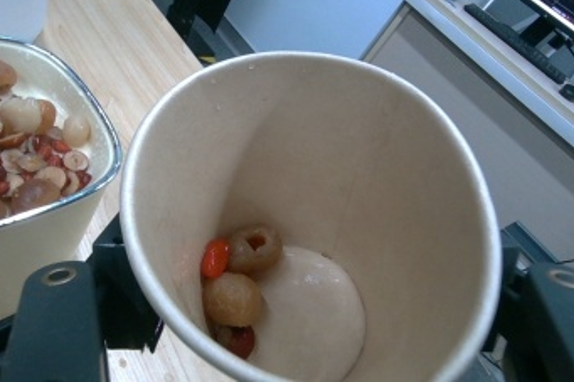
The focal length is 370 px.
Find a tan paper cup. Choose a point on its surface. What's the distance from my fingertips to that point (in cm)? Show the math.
Where the fingertips would meet: at (282, 201), depth ~ 11.2 cm
Tan paper cup: at (295, 142), depth ~ 12.2 cm
Forward = object depth - fingertip depth = 12.2 - 11.2 = 1.0 cm
Right of the fingertips ~ 0.5 cm
Down from the fingertips ~ -1.9 cm
Straight-line distance = sqrt(forward**2 + right**2 + down**2) = sqrt(1.0**2 + 0.5**2 + (-1.9)**2) = 2.2 cm
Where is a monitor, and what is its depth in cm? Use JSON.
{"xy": [569, 0], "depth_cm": 127.5}
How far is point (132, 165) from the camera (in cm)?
7.2
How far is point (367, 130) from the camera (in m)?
0.102
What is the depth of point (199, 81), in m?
0.088
